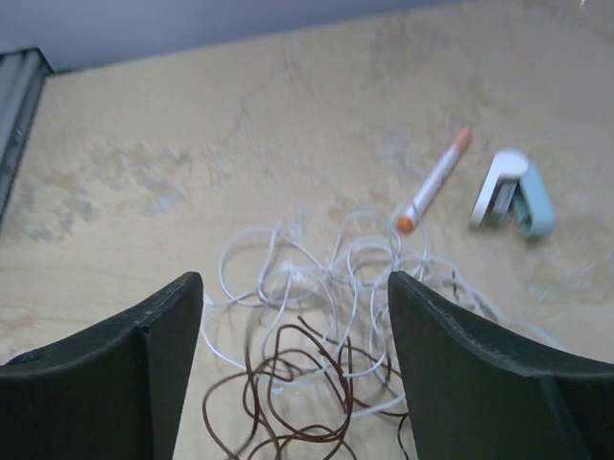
[request] please estimate depth for the point at 63,140
(in cm) Roughly is fine.
[reply] 42
[request] Does the point at 331,148 or the point at 99,398 sit farther from the camera?
[reply] point at 331,148
[request] camera to the point at 348,114 longer than camera to the point at 575,419? Yes or no?
[reply] Yes
[request] Could you estimate how far the point at 527,123 is from the camera in cm? Roughly is fine.
[reply] 38
[request] From where this photo was taken, how far away is the point at 160,174 in cm? Roughly is fine.
[reply] 38
[request] How far is the point at 348,114 to the point at 99,398 in cm? Roughly is fine.
[reply] 37
